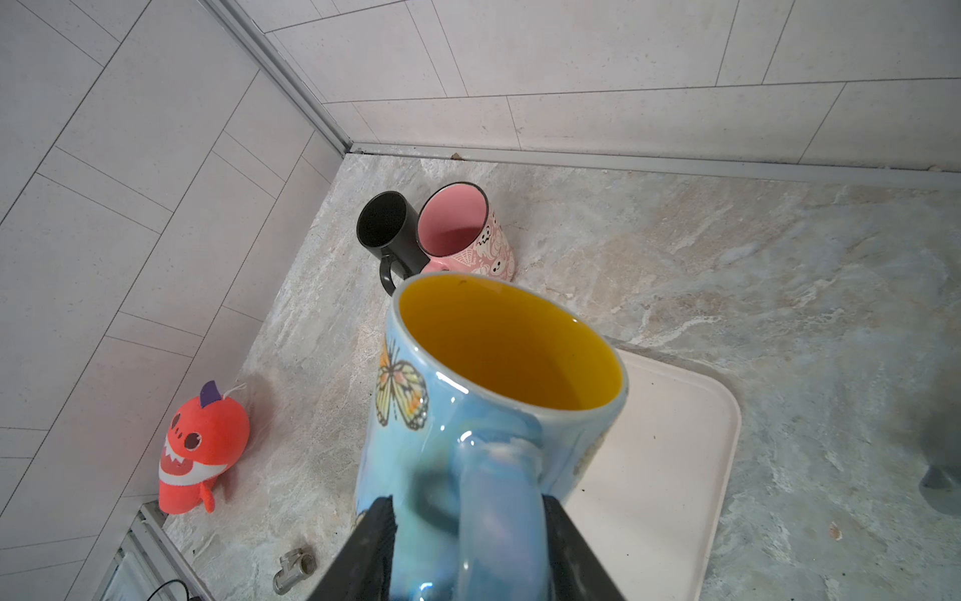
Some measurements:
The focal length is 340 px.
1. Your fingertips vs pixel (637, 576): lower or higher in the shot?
In the shot, the fingertips appear higher than pixel (637, 576).
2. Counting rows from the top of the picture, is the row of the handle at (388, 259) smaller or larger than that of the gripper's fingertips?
The row number is smaller for the handle at (388, 259).
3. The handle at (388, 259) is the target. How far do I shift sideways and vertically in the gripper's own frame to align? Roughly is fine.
The gripper should go 9 centimetres left and 4 centimetres down.
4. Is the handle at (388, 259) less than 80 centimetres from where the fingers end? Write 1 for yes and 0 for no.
1
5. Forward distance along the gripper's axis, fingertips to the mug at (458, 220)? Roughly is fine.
The mug at (458, 220): 35 centimetres.
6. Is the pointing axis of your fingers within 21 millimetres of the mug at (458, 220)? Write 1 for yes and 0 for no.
1
